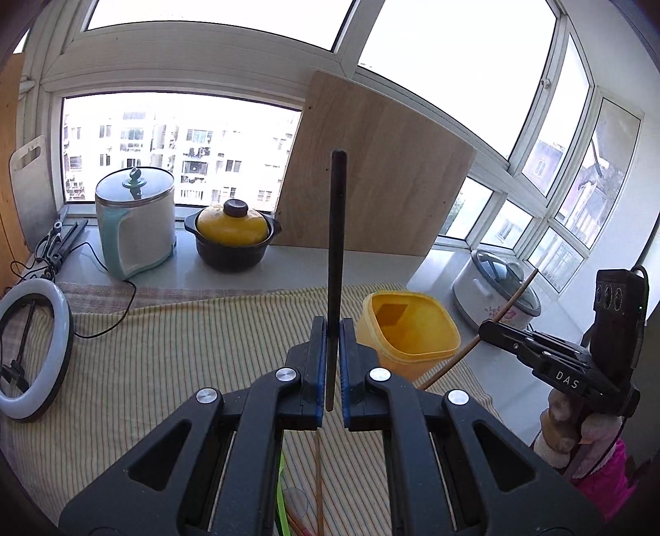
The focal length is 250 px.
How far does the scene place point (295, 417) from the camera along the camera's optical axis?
6.6cm

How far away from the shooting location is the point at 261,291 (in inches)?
18.46

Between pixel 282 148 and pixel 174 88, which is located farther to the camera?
pixel 282 148

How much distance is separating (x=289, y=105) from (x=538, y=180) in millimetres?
1404

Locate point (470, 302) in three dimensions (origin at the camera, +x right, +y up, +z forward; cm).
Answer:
(36.2, -10.9, 58.4)

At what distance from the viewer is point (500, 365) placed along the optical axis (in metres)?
0.517

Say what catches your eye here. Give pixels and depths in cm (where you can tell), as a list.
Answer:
- black chopstick (336, 231)
- green utensil (281, 509)
- ring light (29, 351)
- yellow-lidded black pot (231, 235): 43.8 cm
- open yellow plastic tub (408, 330): 41.1 cm
- white rice cooker (132, 223): 31.2 cm

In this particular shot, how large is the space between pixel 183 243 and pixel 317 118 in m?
0.391

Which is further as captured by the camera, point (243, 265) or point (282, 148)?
point (282, 148)

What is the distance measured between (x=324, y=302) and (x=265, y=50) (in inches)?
20.62

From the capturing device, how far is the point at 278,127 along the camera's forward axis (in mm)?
532

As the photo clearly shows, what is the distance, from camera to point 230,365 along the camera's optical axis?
0.327 meters

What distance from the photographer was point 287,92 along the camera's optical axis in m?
0.427

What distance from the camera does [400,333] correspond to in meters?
0.418

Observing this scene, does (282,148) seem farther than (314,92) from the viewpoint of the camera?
Yes

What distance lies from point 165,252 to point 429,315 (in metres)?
0.493

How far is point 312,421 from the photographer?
2.59 inches

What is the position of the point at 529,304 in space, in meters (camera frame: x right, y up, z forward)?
(0.530, -0.117, 0.518)
